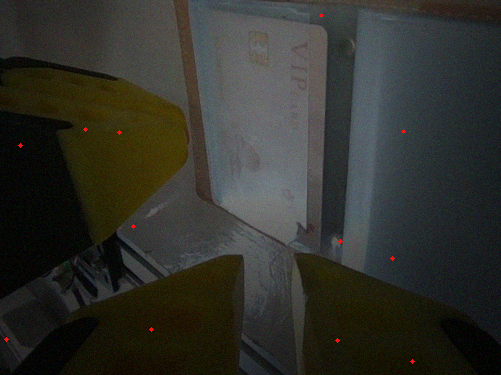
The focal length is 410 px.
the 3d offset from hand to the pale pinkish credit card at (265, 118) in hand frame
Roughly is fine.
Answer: 0.00 metres to the left, 0.01 metres up, 0.06 metres forward
